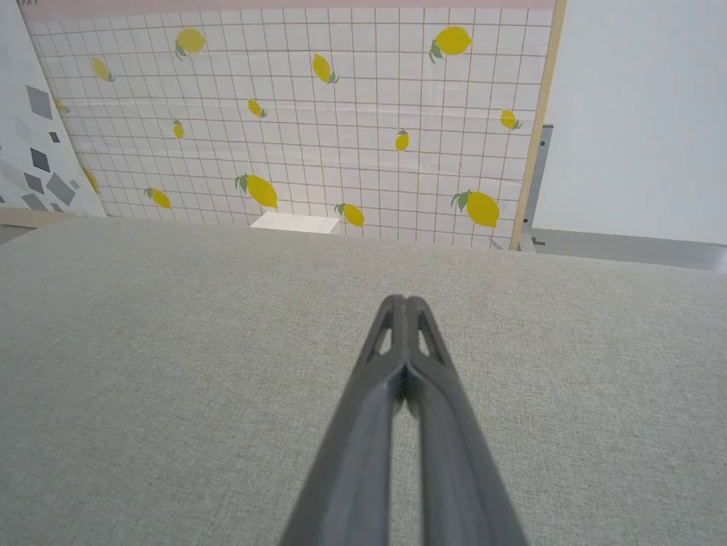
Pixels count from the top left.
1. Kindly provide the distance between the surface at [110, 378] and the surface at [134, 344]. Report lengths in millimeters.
33
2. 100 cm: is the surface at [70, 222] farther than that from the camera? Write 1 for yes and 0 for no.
0
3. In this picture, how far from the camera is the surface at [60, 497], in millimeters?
219
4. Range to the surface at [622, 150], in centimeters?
90.4
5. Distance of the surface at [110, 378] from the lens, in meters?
0.287
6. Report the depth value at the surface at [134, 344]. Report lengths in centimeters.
31.3
